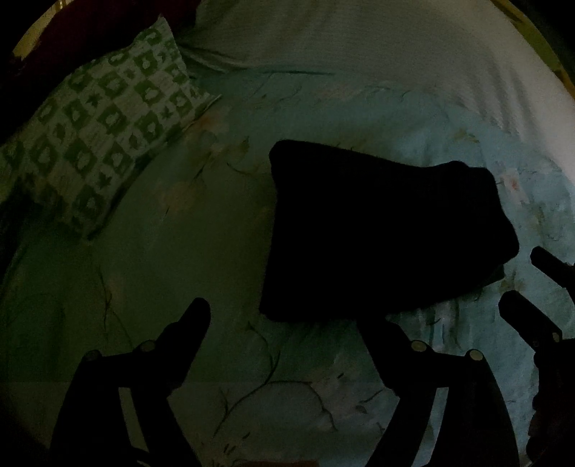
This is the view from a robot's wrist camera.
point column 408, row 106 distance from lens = 28.8 centimetres.
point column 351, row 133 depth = 27.1 centimetres.
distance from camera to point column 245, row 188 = 24.0 centimetres.
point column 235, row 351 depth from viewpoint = 16.1 centimetres.
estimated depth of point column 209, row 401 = 13.7 centimetres.
